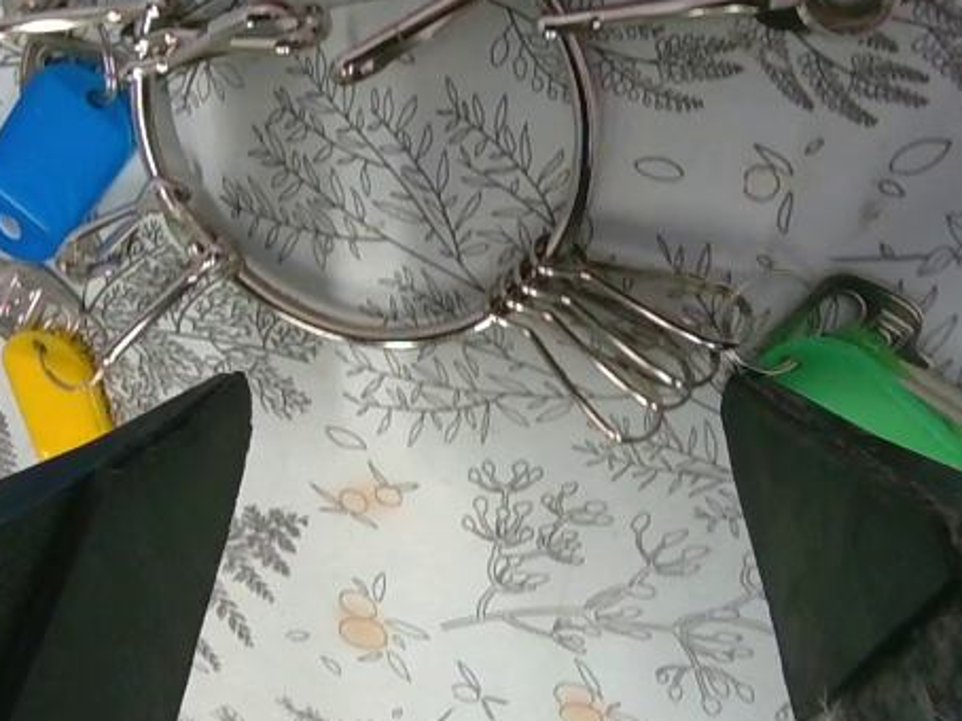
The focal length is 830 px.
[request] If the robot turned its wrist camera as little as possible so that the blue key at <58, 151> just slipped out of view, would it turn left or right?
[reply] Right.
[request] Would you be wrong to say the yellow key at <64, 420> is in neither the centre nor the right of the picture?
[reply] No.
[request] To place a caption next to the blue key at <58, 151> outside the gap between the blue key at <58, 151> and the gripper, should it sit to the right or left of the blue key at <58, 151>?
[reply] Left.
